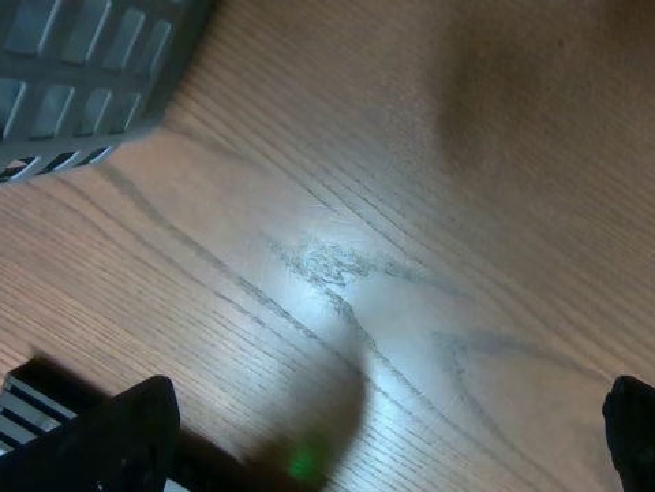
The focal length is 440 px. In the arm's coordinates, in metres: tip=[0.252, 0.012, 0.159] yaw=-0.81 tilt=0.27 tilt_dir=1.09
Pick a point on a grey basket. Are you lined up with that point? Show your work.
Grey basket: at (66, 66)
Spot straight below the gripper: (411, 248)
Offset right in the picture ≈ -0.122 m
Offset up in the picture ≈ 0.084 m
Picture right, in the arm's axes = (cos(yaw), sin(yaw)) = (cos(-0.81), sin(-0.81)) = (0.689, -0.724)
Picture up, in the arm's axes = (-sin(yaw), cos(yaw)) = (0.724, 0.689)
Move = offset right × picture right + offset up × picture up = -0.122 × (0.689, -0.724) + 0.084 × (0.724, 0.689) = (-0.023, 0.146) m
Target = tip + move = (0.252, 0.012) + (-0.023, 0.146) = (0.229, 0.158) m
Distance to move = √((-0.023)² + 0.146²) = 0.148 m
Lined up (within 0.02 m)? 0.148 ≥ 0.02, so no
